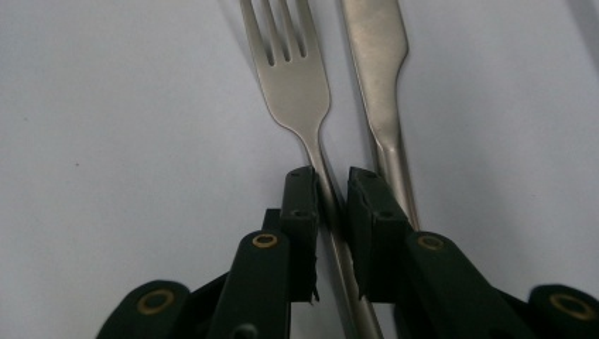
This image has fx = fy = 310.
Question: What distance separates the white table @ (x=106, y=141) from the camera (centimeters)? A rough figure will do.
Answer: 11 cm

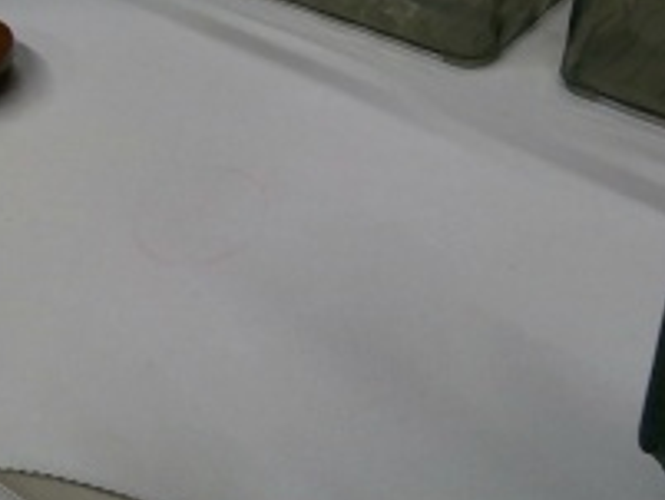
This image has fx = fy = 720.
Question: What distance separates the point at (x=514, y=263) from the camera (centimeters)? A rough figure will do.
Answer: 19 cm

